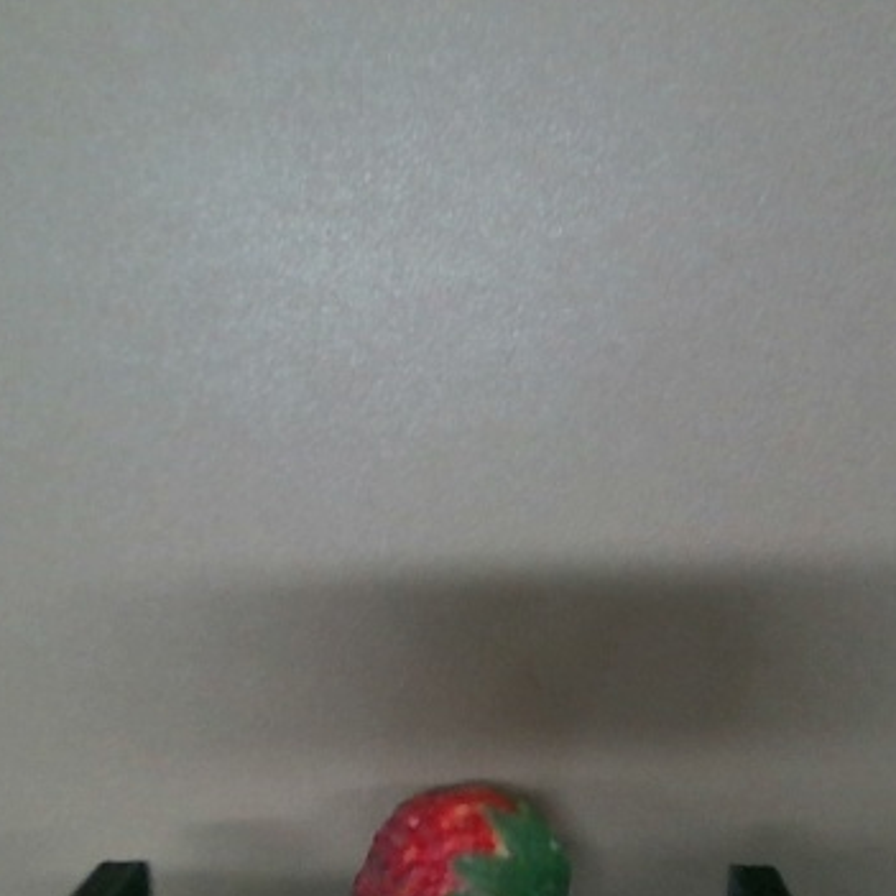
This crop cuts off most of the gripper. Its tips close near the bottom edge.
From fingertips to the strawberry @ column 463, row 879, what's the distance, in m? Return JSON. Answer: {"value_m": 0.014}
